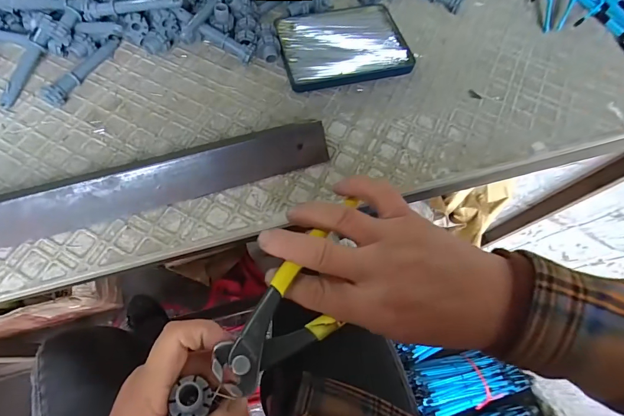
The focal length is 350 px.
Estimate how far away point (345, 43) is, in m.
0.356
